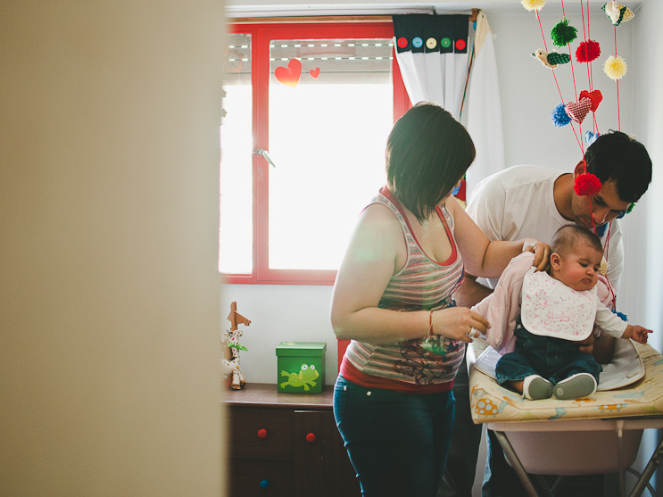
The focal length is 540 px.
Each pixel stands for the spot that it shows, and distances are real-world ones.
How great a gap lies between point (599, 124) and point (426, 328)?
6.72 feet

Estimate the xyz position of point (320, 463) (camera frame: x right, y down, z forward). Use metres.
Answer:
(-0.05, 0.95, 2.39)

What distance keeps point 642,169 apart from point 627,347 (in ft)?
1.87

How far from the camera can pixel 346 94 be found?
2.88m

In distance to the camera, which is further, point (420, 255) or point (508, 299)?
point (508, 299)

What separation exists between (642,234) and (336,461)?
1649 mm

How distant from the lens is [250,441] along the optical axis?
8.00 ft

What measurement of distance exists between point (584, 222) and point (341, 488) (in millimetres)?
1526

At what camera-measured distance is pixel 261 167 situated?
2.90 m

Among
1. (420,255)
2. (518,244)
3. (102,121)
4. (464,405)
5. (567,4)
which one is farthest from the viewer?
(567,4)

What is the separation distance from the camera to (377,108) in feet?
9.43

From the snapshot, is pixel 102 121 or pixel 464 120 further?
pixel 464 120

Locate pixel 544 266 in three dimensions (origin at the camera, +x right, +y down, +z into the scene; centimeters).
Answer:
(65, 5, 164)

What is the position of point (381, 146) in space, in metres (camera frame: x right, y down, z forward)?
(0.26, -0.54, 2.85)

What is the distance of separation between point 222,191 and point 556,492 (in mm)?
2313

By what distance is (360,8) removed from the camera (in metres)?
2.72

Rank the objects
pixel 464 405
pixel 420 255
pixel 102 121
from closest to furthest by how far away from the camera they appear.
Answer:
pixel 102 121 < pixel 420 255 < pixel 464 405

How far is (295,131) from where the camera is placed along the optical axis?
9.50 feet

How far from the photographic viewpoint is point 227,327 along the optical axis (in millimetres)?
2793

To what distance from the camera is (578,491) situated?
2458mm

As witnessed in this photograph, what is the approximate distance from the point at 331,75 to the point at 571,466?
2161mm

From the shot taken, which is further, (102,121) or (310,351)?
(310,351)

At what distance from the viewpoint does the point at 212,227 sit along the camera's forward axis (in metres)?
0.23
